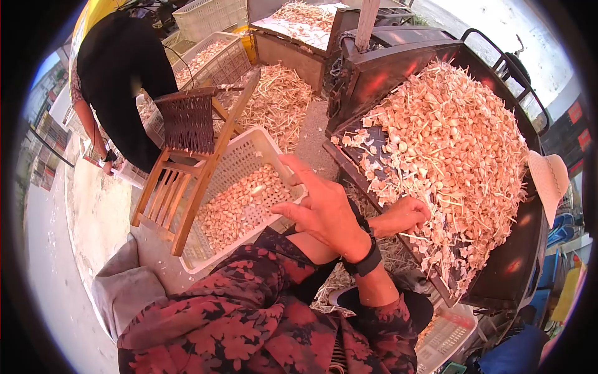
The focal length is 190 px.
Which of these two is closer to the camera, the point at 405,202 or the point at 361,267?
the point at 361,267

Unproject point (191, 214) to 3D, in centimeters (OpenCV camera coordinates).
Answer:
(-34.8, 7.1, 50.1)

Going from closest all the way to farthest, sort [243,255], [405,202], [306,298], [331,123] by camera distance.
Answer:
1. [243,255]
2. [405,202]
3. [306,298]
4. [331,123]

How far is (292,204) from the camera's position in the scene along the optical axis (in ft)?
0.823

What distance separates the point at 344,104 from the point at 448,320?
1026 millimetres

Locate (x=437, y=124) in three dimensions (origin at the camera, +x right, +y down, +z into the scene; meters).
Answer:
(0.354, -0.182, 0.415)

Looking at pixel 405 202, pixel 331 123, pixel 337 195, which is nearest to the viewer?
pixel 337 195

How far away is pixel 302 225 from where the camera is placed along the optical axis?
24.5cm

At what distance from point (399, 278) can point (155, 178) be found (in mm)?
997

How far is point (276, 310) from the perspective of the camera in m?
0.172

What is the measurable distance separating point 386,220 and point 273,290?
0.228 m

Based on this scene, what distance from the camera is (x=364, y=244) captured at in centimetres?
23.6

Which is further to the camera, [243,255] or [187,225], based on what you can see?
[187,225]

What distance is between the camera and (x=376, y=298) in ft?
0.814

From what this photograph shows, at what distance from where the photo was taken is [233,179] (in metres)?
0.793

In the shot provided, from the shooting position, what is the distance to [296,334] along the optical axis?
0.171 m

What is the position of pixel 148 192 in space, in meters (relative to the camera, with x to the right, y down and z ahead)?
(-0.582, 0.007, 0.525)

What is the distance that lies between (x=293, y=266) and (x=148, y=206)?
1.932 feet

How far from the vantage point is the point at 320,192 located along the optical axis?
0.742ft

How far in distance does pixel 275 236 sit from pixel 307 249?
0.202 ft

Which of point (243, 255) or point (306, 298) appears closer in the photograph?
point (243, 255)

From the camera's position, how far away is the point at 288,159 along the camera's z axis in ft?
0.797

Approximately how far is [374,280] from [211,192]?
2.415ft
